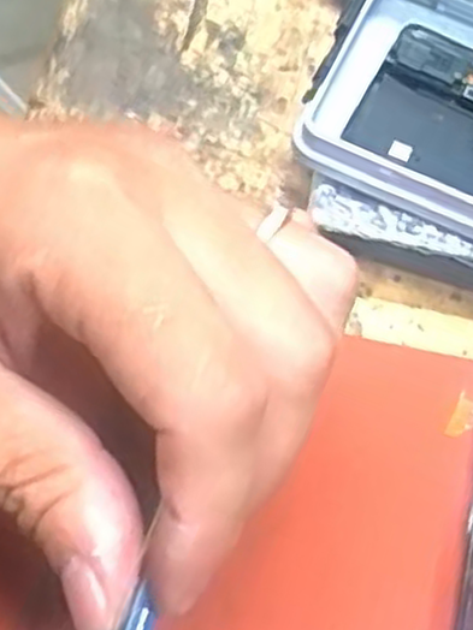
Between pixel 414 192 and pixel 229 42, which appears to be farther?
pixel 229 42

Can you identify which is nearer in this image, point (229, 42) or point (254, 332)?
point (254, 332)

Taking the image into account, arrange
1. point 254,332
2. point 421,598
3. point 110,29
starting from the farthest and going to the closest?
1. point 110,29
2. point 421,598
3. point 254,332

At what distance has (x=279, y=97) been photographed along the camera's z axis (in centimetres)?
32.9

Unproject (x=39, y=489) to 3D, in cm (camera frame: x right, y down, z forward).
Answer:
(-3.7, 3.3, 17.9)

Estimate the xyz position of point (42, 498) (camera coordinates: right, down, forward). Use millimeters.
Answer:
(-36, 34, 179)

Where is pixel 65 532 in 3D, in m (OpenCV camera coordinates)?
(-0.031, 0.040, 0.177)

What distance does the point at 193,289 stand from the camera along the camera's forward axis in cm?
16.7

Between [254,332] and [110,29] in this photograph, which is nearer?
[254,332]

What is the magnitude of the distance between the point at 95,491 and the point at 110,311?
0.124 feet

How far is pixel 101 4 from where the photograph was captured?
335mm

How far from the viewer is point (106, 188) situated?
167 millimetres

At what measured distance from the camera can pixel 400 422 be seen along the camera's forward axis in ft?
0.915

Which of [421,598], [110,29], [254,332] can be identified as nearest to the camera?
[254,332]

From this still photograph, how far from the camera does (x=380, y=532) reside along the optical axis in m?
0.266

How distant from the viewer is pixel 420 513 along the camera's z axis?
268 mm

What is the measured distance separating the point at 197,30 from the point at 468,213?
0.435 ft

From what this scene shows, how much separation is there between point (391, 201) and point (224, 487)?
0.138 meters

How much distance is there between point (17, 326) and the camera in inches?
7.07

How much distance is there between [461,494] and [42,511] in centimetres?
13.7

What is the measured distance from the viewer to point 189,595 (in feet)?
0.581

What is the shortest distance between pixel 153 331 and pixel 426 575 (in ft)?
0.459
